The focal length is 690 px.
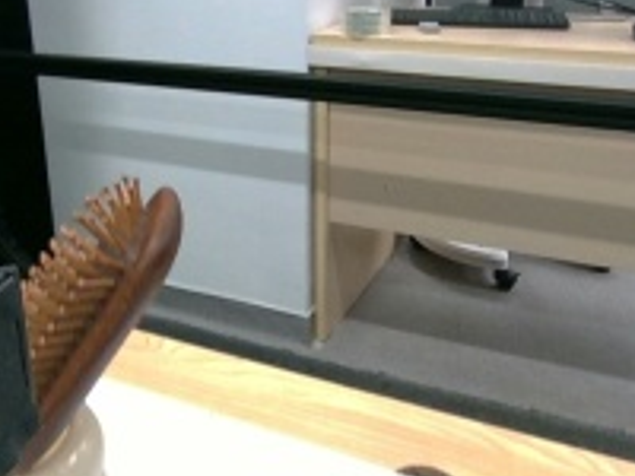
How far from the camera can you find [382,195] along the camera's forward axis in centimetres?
152.6

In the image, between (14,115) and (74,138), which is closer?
(14,115)

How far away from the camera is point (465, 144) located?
1.409 m

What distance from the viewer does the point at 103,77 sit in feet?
4.186

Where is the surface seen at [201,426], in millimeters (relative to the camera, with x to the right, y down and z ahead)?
(-78, 127, 460)

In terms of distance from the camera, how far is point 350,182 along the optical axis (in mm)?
1542

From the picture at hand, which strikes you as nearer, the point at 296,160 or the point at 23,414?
the point at 23,414

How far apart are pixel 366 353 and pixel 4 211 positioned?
0.914 metres

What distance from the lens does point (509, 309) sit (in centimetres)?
186.1

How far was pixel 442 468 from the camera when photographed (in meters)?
0.456

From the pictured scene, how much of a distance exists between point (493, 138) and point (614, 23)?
414mm

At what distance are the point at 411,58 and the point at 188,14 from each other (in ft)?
1.647

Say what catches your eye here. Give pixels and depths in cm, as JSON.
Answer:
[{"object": "brush", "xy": [103, 290], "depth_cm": 24.6}]

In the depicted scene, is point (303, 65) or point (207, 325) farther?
point (207, 325)

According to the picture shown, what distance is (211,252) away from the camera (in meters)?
1.706

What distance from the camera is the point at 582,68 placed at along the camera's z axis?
1.204 m

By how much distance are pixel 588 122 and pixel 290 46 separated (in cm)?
65.7

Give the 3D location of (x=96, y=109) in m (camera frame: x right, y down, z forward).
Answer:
(-0.542, -0.315, 1.675)
